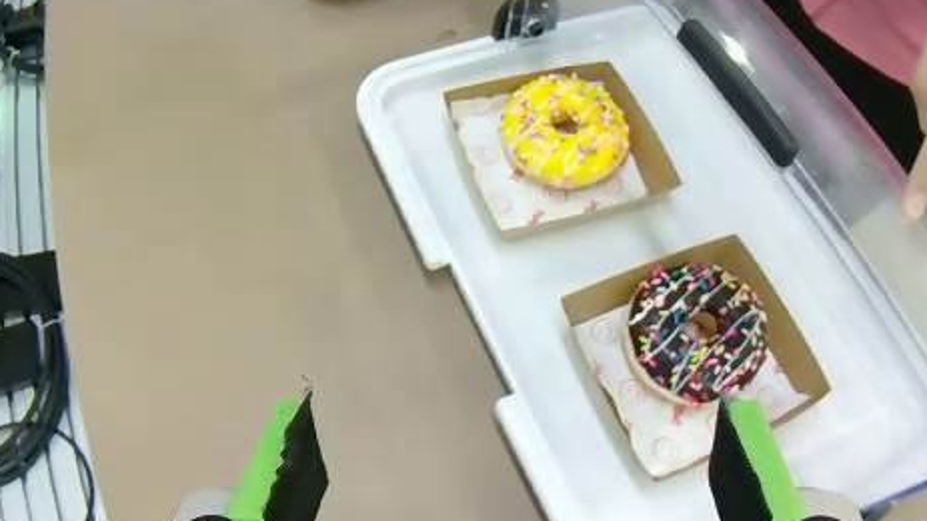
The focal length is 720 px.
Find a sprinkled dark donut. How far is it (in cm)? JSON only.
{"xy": [697, 323], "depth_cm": 44.3}
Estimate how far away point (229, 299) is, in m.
0.465
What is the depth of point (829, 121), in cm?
35.6
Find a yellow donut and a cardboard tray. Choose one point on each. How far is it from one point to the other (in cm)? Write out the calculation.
Yellow donut: at (565, 129), depth: about 53.0 cm
Cardboard tray: at (729, 253), depth: about 49.3 cm
Gap across the image: about 14.5 cm
Depth gap = 53.0 - 49.3 = 3.7 cm
Total distance = sqrt(gap across the image^2 + depth gap^2) = sqrt(14.5^2 + 3.7^2) = 15.0 cm
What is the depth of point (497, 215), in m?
0.508
